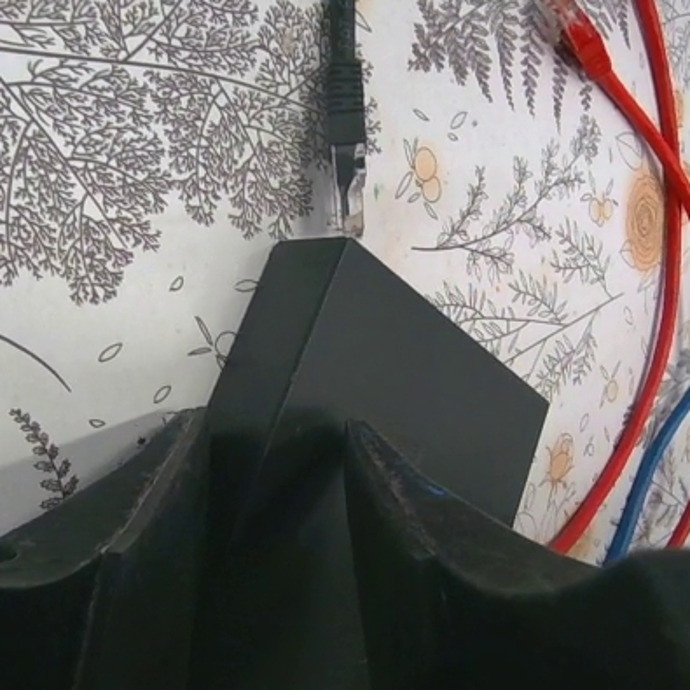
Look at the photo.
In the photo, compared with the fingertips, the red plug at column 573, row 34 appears higher.
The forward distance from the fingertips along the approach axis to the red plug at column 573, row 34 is 15.4 centimeters.
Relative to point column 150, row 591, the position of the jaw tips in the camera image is higher.
